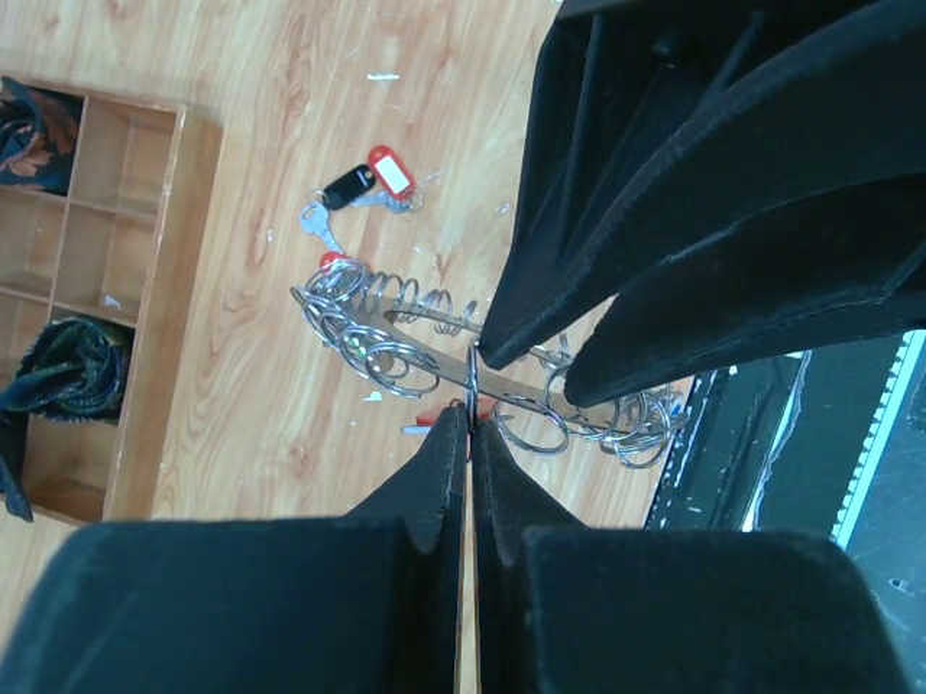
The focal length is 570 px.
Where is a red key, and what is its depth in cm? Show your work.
Pixel: (394, 174)
Opposite edges: (372, 149), (410, 196)
Size in the image = √((410 − 372)² + (196 − 149)²) = 60 px
Real size ≈ 4.9 cm
Distance from the camera = focal length × real size / size in the image = 570 × 4.9 / 60 = 46.5 cm
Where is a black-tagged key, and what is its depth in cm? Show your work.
Pixel: (358, 181)
Opposite edges: (325, 203), (372, 172)
Size in the image = √((372 − 325)² + (203 − 172)²) = 56 px
Real size ≈ 4.5 cm
Distance from the camera = focal length × real size / size in the image = 570 × 4.5 / 56 = 45.8 cm
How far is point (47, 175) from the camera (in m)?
0.438
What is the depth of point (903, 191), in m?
0.090
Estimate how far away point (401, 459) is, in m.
0.449
